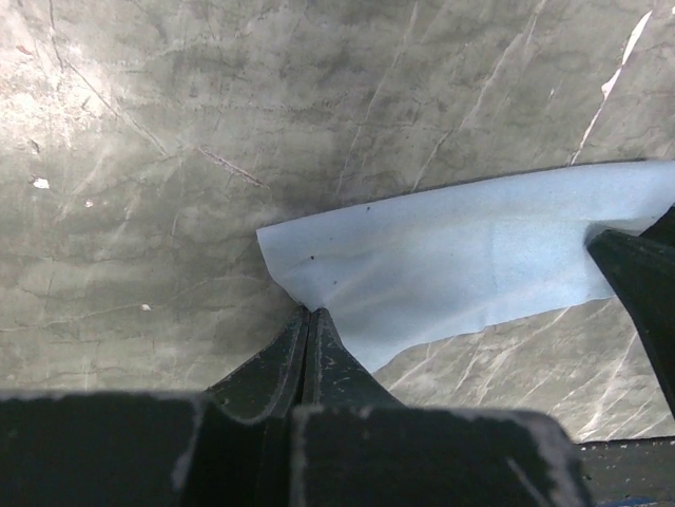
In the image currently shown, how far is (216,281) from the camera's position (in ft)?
0.447

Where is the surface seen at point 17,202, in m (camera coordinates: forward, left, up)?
(0.110, 0.079, 0.013)

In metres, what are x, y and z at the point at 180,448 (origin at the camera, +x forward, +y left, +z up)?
(0.032, 0.011, -0.014)

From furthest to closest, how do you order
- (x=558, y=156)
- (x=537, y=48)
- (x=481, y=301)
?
(x=481, y=301) → (x=558, y=156) → (x=537, y=48)

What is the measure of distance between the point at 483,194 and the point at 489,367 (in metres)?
0.085

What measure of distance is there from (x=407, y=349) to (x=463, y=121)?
3.42 inches

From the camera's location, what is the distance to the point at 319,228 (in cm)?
13.4

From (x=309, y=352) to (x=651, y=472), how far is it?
30.8cm

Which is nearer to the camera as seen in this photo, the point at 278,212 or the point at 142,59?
the point at 142,59

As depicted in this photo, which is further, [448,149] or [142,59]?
[448,149]

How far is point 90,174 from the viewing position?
0.363 feet

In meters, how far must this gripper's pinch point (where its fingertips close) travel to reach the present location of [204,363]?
0.041

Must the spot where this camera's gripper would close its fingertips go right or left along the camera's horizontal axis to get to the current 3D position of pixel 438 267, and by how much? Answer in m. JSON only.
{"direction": "right", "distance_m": 0.043}

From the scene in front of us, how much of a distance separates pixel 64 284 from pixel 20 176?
3.2 centimetres

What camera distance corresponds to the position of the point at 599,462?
26.7cm

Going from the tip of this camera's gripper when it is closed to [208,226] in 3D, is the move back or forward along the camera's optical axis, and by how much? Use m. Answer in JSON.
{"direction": "back", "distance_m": 0.023}

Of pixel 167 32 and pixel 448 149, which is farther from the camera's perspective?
pixel 448 149

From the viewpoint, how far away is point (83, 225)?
0.117 meters

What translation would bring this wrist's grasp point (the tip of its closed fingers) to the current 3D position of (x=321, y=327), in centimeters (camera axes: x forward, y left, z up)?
(-3.4, -0.4, 0.0)

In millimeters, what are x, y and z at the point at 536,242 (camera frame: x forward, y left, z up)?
(158, -69, 4)

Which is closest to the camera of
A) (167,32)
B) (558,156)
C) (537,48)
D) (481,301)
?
(167,32)

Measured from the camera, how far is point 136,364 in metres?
0.145

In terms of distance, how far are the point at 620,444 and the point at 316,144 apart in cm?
26.1

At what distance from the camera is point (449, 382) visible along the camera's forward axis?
0.192 meters

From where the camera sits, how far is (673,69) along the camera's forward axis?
0.137 m

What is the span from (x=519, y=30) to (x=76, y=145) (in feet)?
0.377

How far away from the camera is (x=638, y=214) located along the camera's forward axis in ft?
0.512
